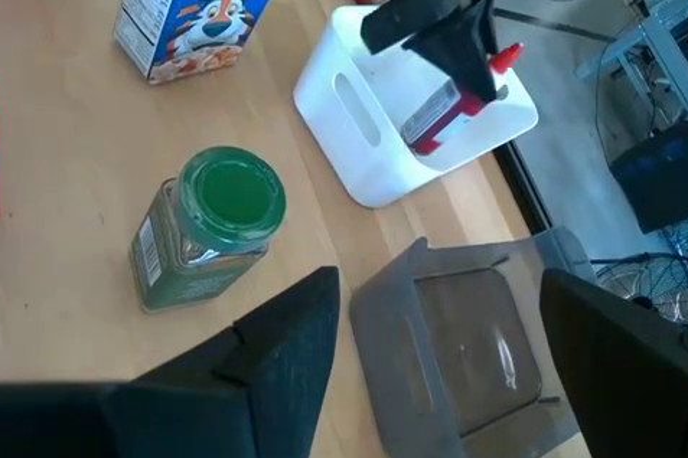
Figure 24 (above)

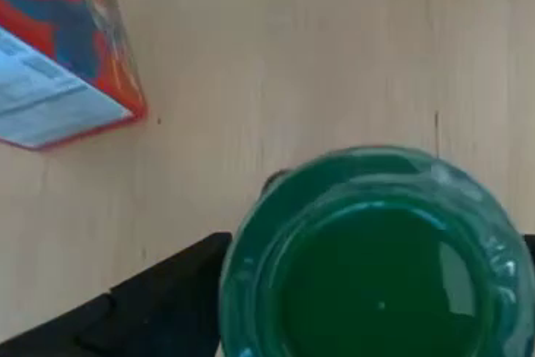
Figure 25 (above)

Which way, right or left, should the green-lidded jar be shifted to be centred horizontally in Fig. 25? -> Left
